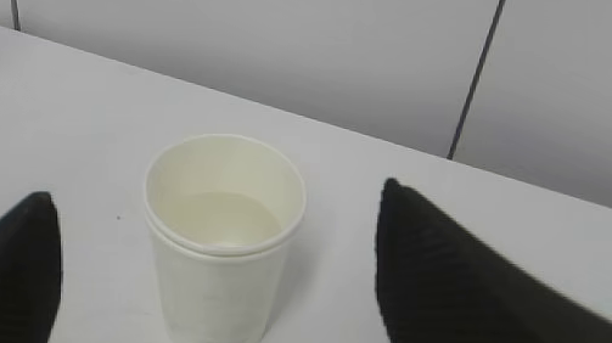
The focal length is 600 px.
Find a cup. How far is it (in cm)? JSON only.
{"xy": [224, 194], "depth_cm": 29.1}
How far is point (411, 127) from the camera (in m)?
0.467
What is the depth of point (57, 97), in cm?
46.8
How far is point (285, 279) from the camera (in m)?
0.329
